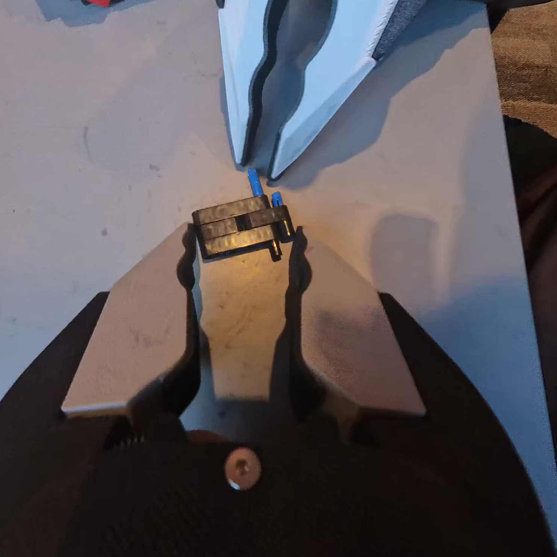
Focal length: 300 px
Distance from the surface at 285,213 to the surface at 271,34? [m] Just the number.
0.076

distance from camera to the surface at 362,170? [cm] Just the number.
16.5

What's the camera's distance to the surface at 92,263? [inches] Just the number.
5.5

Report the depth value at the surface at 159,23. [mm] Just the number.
165

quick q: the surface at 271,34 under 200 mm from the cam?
Yes.

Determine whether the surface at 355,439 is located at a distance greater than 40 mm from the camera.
Yes.

